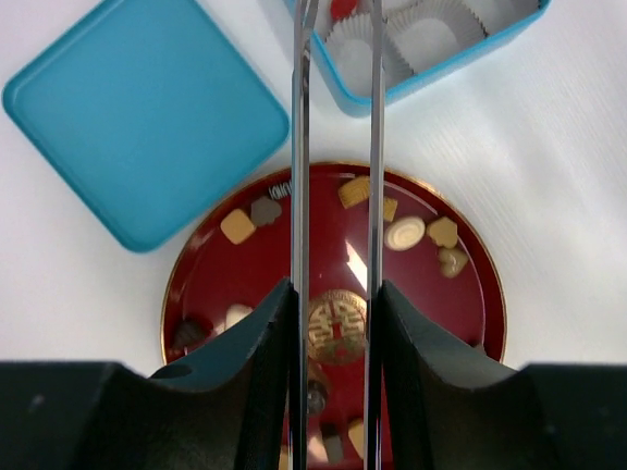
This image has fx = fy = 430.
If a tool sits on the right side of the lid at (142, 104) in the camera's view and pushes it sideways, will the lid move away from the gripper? yes
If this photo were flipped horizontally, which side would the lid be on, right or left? right
